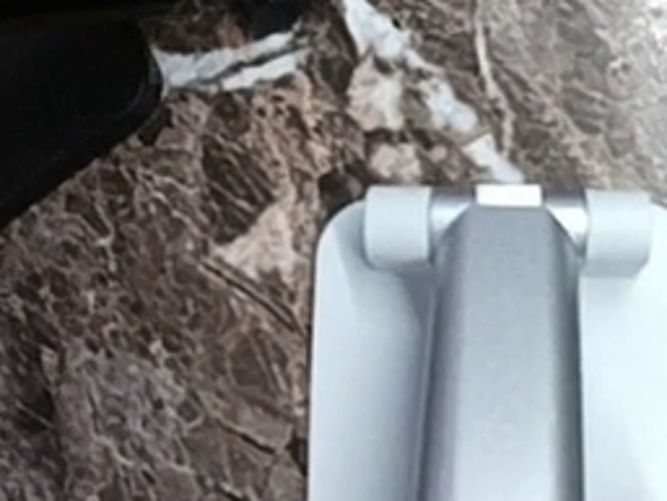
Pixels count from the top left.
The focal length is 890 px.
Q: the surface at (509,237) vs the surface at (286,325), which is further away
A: surface at (286,325)
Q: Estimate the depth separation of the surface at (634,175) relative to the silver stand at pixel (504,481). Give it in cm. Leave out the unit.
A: 4.7
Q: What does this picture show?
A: A light grey and silver hinged object, possibly a folding stand, lies on a brown marble-patterned surface with pale veins, with a dark shape at the upper left.
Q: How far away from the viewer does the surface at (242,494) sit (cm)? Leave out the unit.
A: 15.9
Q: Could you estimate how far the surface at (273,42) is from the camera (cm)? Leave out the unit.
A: 17.1
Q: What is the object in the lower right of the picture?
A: It is a light grey hinged device with a silver arm, which looks like a folding stand.
